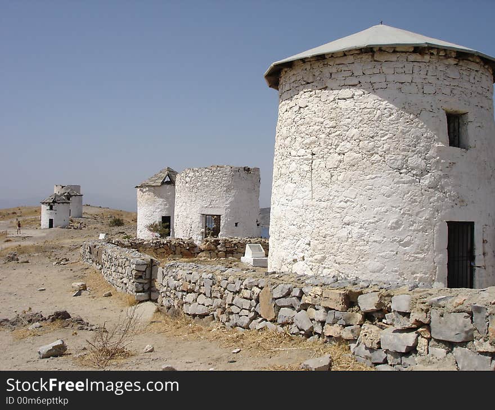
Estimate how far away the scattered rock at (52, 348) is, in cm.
573.0
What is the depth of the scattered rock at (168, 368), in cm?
497.7
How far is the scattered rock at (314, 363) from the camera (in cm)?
465.2
